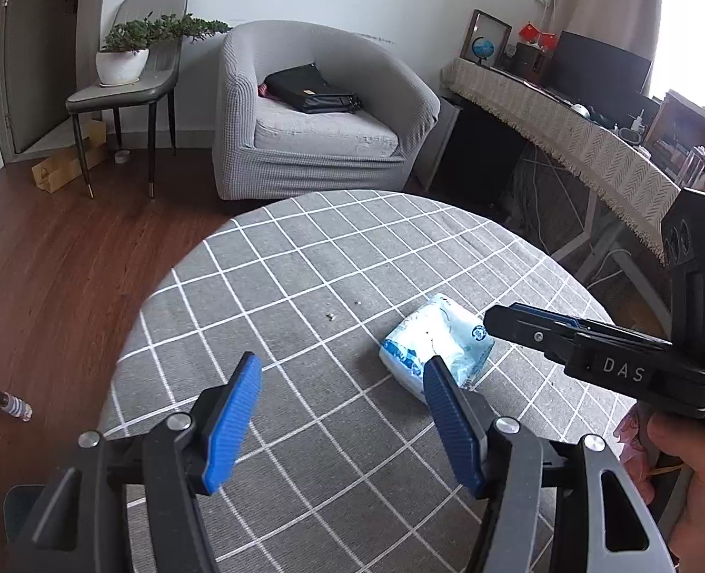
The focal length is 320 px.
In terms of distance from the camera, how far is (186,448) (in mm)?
65

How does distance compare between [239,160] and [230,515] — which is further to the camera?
[239,160]

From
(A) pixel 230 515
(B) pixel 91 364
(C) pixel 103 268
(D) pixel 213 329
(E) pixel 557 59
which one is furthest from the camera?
(E) pixel 557 59

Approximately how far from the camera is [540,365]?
23.0cm

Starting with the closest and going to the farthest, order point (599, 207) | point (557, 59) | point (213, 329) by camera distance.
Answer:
point (213, 329)
point (599, 207)
point (557, 59)

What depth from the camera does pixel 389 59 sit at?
1007mm

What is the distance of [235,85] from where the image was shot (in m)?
0.665

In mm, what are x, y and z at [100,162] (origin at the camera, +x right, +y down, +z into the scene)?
(-1211, -592, 1125)

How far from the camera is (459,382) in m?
0.187

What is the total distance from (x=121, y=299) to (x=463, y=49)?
1.771 meters

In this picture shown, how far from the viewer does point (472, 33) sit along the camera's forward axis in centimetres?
114.9

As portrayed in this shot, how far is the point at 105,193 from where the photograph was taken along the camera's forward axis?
996mm

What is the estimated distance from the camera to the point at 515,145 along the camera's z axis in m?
1.378

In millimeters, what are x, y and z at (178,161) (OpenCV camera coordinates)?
(-795, -568, 1249)

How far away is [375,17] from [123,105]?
1.117m

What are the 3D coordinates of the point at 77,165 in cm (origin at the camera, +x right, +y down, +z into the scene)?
(-124.1, -54.0, 99.0)

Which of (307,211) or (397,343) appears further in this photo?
(307,211)

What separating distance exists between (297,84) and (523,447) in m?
1.258

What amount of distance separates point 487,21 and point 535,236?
1130mm

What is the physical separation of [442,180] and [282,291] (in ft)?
4.821

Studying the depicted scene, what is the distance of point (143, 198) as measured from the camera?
3.370ft

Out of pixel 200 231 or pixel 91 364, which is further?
pixel 200 231

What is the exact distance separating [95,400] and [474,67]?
1.803 metres
